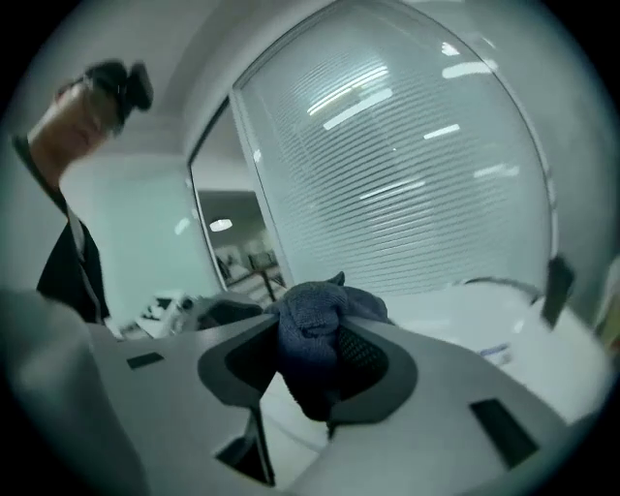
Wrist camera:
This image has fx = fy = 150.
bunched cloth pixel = (311,329)
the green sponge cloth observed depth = no green sponge cloth visible
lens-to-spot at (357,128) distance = 42.5 cm
